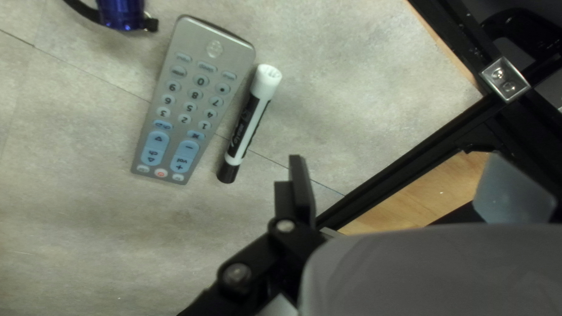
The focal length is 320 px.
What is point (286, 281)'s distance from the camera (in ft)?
0.350

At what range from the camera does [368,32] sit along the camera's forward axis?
217mm

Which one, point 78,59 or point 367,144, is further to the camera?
point 367,144

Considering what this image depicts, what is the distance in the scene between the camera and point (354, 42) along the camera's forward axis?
0.221 meters

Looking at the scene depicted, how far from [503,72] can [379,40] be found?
0.100m

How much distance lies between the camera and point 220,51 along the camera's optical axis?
7.36 inches

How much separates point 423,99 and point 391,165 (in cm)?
8.0

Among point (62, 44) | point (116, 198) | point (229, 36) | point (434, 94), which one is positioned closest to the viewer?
point (229, 36)

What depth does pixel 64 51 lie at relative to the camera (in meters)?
0.208

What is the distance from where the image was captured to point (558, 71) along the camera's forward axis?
0.232 meters

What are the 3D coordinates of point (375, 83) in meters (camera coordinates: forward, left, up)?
(0.247, -0.076, 0.060)

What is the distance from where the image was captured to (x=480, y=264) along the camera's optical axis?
72mm

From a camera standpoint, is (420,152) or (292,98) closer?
(292,98)

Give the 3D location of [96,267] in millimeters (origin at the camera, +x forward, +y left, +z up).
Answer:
(417, 242, -142)

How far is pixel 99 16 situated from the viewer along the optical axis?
19.1 cm

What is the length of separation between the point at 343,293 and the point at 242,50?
15.5 centimetres

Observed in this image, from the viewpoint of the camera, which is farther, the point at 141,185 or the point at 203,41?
the point at 141,185

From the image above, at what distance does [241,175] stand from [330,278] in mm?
247

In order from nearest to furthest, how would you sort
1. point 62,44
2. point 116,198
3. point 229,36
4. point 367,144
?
point 229,36, point 62,44, point 367,144, point 116,198

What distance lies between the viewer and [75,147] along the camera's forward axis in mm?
267

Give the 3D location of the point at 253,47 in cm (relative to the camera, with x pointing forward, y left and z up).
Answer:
(18.8, 1.5, 6.7)

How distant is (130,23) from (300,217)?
0.150m

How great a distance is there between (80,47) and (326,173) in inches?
9.06
